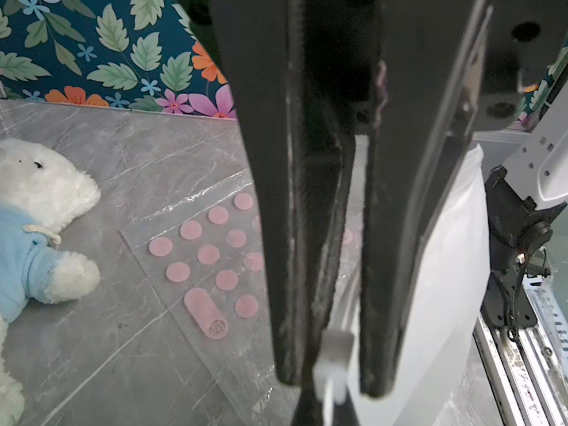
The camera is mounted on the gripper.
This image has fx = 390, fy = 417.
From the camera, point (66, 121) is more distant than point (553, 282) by 11.0 cm.
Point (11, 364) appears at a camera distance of 41.3 cm.
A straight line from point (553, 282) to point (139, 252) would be 55.8 cm long.
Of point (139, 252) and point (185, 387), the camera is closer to point (185, 387).
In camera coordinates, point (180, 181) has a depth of 57.1 cm.
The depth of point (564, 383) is 43.2 cm.
